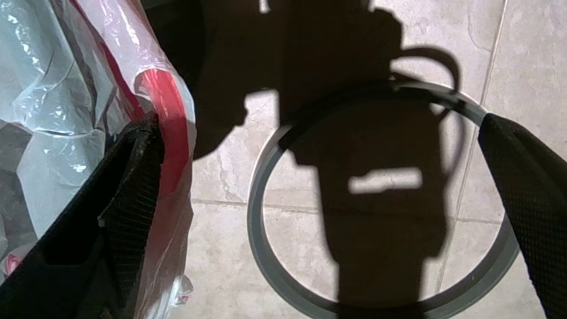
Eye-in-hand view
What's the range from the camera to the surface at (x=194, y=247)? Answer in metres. From the viewpoint of this photo, the surface at (x=194, y=247) is 0.438 m away.
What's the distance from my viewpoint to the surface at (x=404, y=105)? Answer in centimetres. The z-distance from the camera to the surface at (x=404, y=105) is 37.0 cm.
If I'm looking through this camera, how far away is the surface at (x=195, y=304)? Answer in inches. From the viewpoint of this photo, the surface at (x=195, y=304) is 18.4 in away.
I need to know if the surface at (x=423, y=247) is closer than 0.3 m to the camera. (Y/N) N
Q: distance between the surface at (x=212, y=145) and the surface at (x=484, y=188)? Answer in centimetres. A string stretched from the surface at (x=212, y=145) to the surface at (x=484, y=188) would measure 25.1 cm.
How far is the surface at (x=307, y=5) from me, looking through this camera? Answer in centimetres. Looking through the camera, the surface at (x=307, y=5) is about 33.9 cm away.
